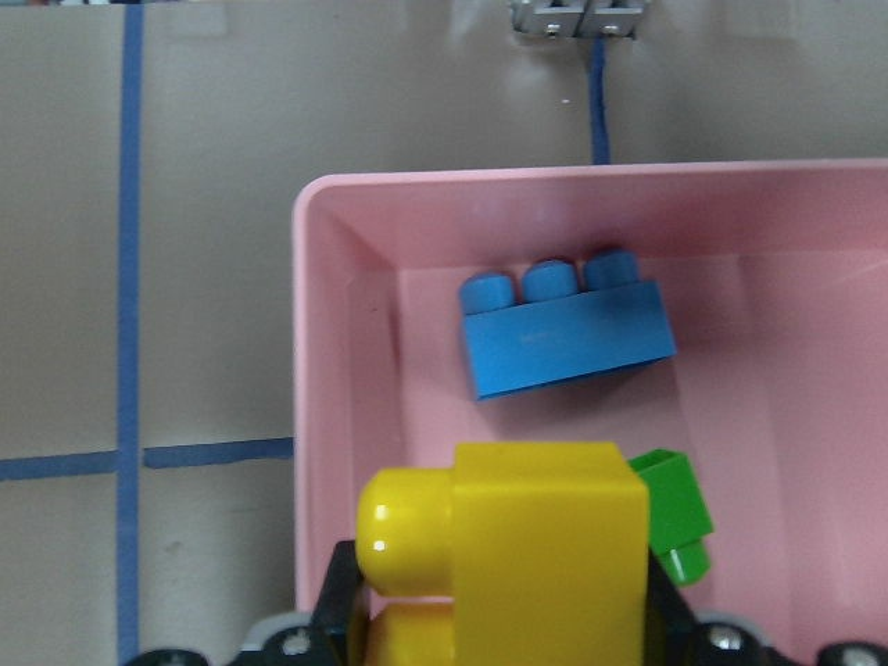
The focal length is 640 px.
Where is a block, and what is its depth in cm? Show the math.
Position in the image: (569, 332)
Opposite edges: (466, 340), (661, 298)
Size in pixels = √((661 - 466)² + (340 - 298)²) = 199 px
Actual size ≈ 9.5 cm
Distance from the camera = focal length × actual size / size in pixels = 640 × 9.5 / 199 = 30.6 cm
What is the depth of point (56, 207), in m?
0.326
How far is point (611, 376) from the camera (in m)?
0.330
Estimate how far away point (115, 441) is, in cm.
31.3
